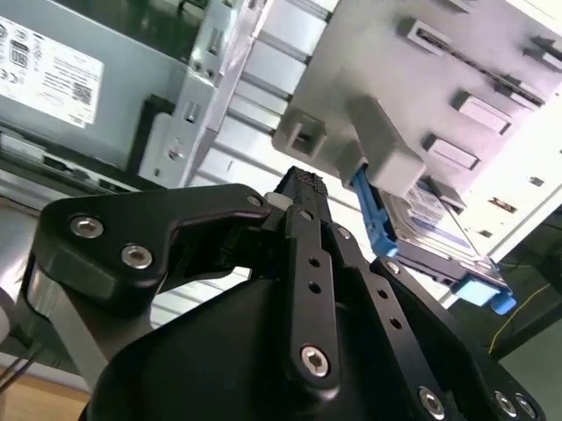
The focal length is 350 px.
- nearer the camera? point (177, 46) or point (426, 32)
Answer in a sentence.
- The closer one is point (177, 46).
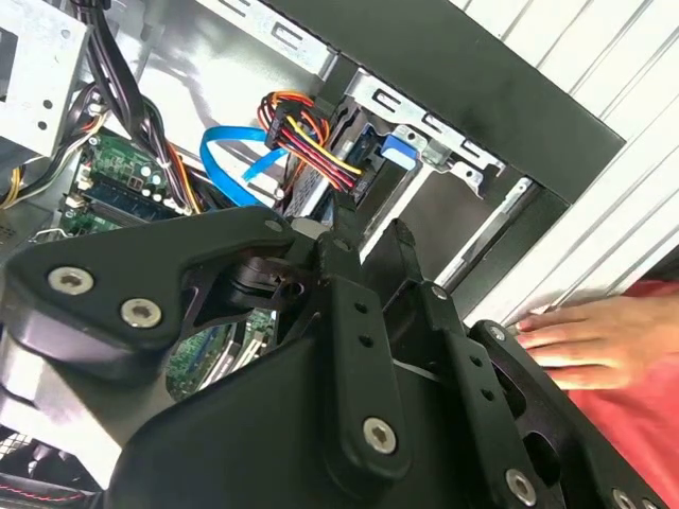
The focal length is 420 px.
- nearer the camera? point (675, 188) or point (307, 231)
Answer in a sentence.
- The closer one is point (307, 231).
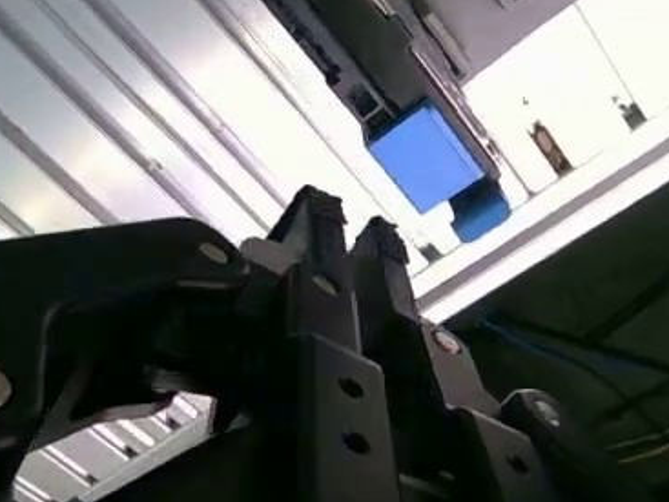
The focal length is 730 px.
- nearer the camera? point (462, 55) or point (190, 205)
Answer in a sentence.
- The closer one is point (462, 55).
